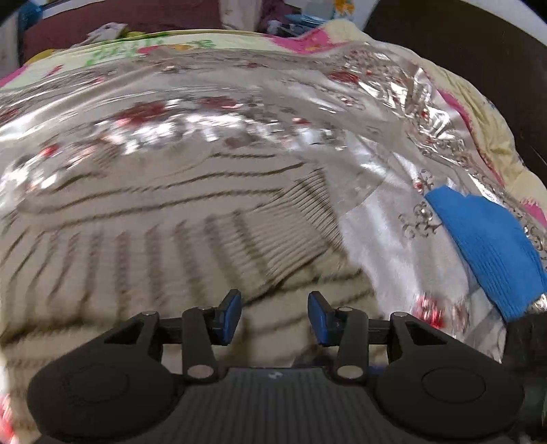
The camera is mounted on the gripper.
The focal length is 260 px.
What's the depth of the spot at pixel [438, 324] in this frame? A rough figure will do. Approximately 219 millimetres.
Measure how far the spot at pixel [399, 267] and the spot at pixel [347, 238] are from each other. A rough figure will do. It's about 68 millimetres.
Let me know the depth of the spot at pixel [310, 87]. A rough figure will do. Looks like 505 millimetres.
